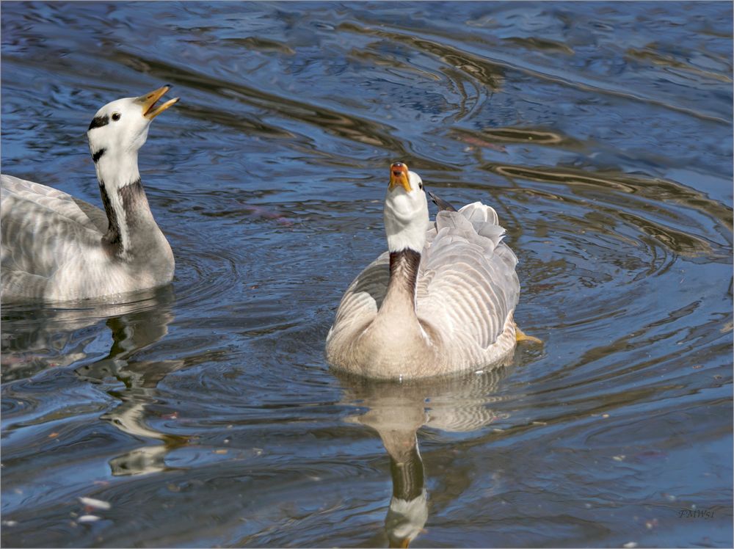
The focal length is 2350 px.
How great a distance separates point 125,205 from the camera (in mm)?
18469

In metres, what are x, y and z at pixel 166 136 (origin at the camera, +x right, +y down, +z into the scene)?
(-2.12, -1.46, 24.86)

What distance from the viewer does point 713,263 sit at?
18.9 m

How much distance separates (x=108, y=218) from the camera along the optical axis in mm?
18875

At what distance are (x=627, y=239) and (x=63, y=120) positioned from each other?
314 inches

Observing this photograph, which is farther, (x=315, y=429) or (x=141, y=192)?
(x=141, y=192)

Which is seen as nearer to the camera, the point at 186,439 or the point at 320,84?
the point at 186,439

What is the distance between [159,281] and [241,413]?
479 centimetres

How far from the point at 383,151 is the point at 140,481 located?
11.7m

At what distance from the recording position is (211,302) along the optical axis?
17.9 metres

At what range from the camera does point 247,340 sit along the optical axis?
16344 mm

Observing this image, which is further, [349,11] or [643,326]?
[349,11]

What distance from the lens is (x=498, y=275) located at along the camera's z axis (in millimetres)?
16641

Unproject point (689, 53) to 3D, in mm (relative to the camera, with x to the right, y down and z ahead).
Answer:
(3758, -2570, 27344)

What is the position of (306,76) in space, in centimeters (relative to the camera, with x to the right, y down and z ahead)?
(-71, -232, 2747)

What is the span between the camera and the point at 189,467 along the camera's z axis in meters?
12.8

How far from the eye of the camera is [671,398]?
47.3ft

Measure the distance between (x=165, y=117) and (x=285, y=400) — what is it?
468 inches

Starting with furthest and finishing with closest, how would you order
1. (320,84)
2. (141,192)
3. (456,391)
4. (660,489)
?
(320,84), (141,192), (456,391), (660,489)

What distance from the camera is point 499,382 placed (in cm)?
1519

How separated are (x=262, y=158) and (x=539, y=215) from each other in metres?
3.75

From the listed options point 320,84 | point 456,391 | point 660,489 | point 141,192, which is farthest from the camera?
point 320,84

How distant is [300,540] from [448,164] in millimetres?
12036
